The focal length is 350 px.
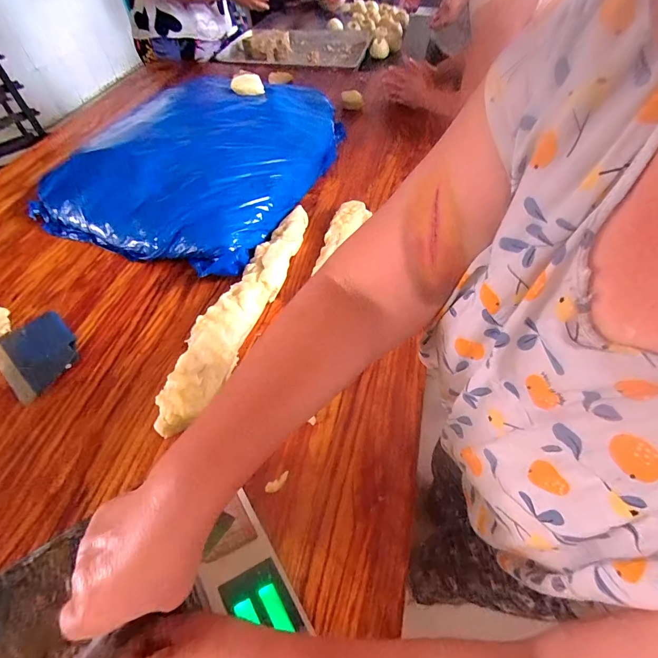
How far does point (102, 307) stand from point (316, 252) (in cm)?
44.6

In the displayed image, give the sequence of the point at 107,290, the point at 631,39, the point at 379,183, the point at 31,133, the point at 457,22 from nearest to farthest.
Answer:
1. the point at 631,39
2. the point at 107,290
3. the point at 379,183
4. the point at 457,22
5. the point at 31,133

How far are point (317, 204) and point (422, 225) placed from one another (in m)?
0.68

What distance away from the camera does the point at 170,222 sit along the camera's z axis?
0.72 meters

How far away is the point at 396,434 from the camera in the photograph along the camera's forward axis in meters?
0.54

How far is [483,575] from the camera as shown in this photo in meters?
0.53

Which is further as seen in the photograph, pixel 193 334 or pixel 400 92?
pixel 400 92

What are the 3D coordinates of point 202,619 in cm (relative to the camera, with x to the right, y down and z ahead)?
(-10.3, 23.5, 28.7)

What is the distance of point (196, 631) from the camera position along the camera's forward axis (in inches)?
10.87

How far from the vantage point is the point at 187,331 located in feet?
2.11

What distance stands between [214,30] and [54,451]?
168.0 centimetres

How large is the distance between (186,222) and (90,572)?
61.9 cm

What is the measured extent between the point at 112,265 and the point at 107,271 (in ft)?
0.05

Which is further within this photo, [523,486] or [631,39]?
[523,486]

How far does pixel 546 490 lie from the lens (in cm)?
21.3

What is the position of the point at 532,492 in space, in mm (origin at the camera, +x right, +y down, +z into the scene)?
(128, 103, 222)

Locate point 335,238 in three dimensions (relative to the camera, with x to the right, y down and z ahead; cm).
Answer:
(1.4, -19.1, 73.8)

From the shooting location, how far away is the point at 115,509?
0.831 feet

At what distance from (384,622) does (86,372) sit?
579mm

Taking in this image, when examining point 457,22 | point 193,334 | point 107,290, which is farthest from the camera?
point 457,22

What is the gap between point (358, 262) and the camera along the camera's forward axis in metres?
0.28

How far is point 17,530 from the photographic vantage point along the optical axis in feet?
1.54

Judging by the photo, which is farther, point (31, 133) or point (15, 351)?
point (31, 133)
